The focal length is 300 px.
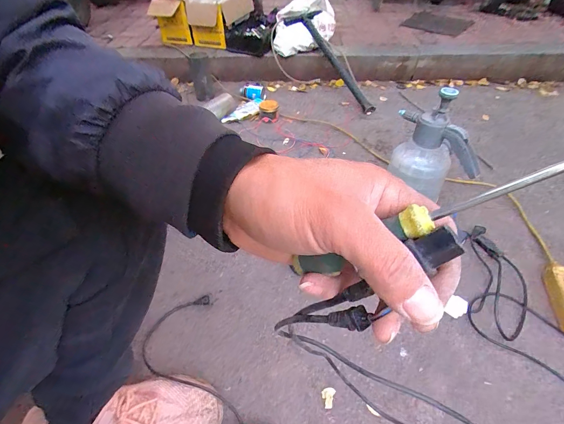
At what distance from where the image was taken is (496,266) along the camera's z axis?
0.72m

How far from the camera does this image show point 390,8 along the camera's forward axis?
194.6 cm

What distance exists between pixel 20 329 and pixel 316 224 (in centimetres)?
28.3

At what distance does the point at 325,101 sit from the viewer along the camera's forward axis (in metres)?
1.47

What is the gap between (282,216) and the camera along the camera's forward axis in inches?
5.70

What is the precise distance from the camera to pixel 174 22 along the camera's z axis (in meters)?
1.41

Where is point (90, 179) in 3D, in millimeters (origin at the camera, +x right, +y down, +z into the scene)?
(-128, -21, 198)

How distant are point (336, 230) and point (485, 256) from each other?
0.79 metres

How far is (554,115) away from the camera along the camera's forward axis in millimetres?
1261

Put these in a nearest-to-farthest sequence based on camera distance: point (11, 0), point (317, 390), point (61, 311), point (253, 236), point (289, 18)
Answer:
point (253, 236), point (11, 0), point (61, 311), point (317, 390), point (289, 18)

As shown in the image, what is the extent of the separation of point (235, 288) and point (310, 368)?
0.781ft

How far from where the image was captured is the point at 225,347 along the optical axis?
23.73 inches

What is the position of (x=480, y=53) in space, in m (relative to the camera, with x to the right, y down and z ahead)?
(0.957, -0.768, 1.467)

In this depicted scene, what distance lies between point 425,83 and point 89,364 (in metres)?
1.71

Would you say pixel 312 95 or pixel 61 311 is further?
pixel 312 95

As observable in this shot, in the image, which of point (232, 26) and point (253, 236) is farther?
point (232, 26)

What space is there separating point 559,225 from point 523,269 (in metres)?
0.24

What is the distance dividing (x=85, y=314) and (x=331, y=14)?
1546mm

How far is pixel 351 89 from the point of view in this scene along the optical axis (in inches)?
51.67

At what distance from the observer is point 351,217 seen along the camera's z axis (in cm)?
13.8

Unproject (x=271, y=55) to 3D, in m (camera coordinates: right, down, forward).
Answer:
(-0.052, -0.749, 1.432)

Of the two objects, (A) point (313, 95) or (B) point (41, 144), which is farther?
(A) point (313, 95)

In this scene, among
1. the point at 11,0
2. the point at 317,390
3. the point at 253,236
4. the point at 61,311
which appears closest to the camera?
the point at 253,236
